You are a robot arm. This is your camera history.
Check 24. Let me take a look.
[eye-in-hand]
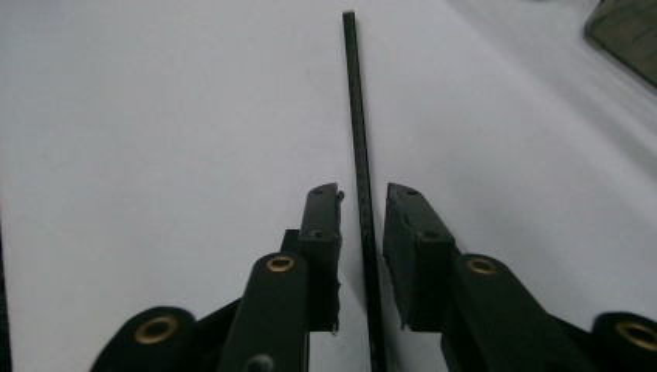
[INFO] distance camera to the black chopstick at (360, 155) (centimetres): 13.4
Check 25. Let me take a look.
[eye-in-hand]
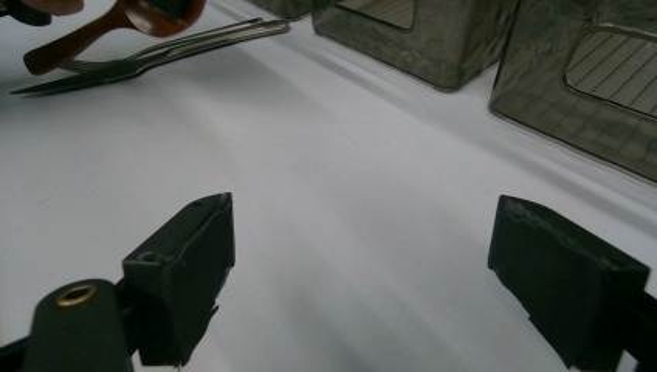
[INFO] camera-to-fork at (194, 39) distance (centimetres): 30.6
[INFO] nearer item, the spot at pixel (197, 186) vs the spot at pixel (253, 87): spot at pixel (197, 186)
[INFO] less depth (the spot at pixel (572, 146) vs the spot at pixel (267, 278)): spot at pixel (267, 278)
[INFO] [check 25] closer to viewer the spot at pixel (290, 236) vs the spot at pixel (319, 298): spot at pixel (319, 298)
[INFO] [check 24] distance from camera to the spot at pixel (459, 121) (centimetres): 13.4
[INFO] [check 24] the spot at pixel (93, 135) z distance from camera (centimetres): 16.0
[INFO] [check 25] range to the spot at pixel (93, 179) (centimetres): 20.5
